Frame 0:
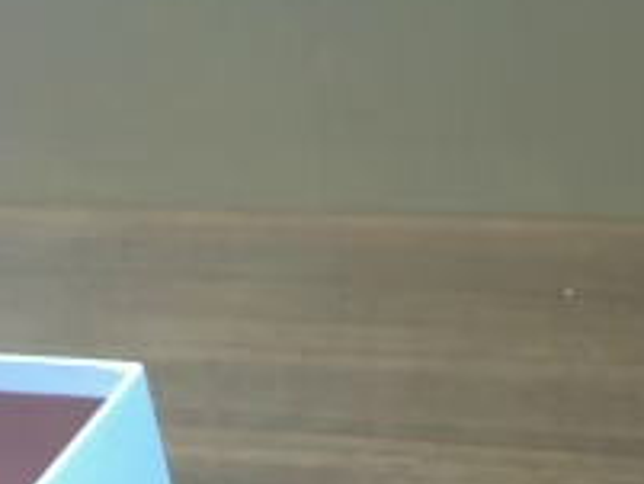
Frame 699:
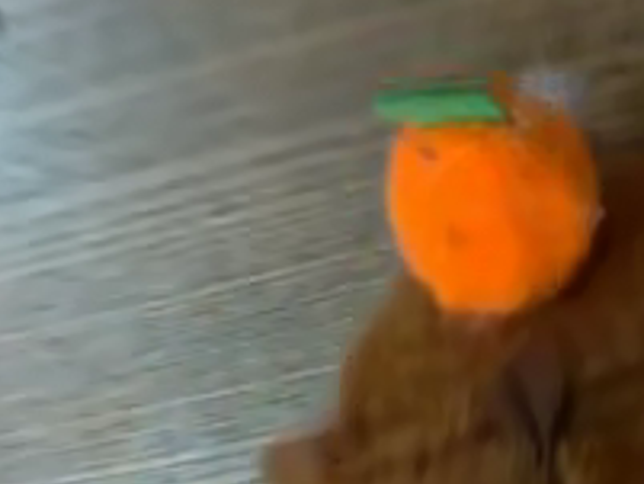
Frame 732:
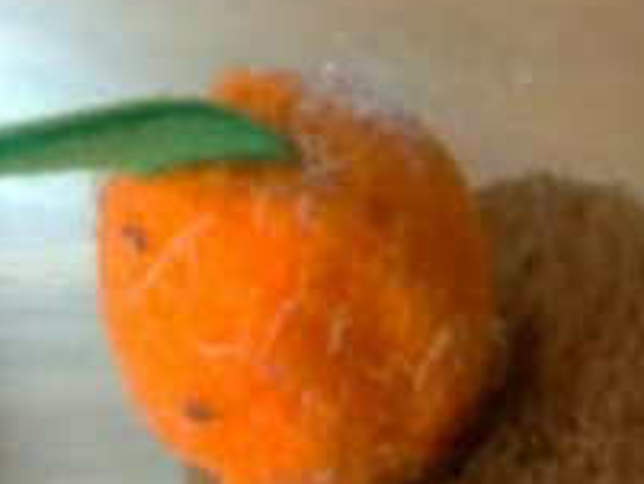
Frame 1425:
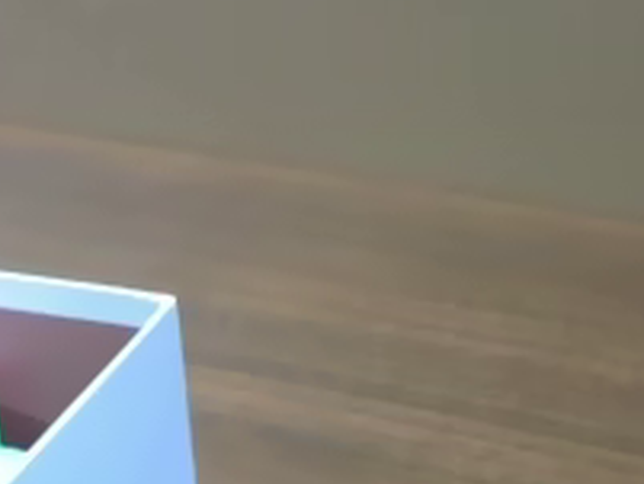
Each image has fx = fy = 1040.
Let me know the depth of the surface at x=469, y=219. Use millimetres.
621 millimeters.

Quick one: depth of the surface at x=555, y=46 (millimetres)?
590 millimeters.

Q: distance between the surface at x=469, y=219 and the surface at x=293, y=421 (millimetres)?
221 millimeters.

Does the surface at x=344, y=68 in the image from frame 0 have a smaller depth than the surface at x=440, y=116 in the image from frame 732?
No.

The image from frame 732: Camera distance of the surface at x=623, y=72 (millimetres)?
239 millimeters.

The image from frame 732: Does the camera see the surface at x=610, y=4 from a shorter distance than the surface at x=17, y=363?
Yes.

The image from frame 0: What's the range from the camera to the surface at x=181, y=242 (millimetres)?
660 millimeters.

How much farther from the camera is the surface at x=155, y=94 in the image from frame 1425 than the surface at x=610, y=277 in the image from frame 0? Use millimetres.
172 millimeters.

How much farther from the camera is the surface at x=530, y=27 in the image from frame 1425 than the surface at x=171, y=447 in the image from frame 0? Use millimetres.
129 millimeters.

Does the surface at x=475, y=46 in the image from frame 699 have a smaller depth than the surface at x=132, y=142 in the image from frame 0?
Yes.

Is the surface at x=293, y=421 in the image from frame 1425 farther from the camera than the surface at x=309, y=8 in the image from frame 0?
No.

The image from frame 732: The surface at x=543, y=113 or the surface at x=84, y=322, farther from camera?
The surface at x=84, y=322.

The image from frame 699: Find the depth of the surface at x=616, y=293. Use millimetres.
93 millimeters.

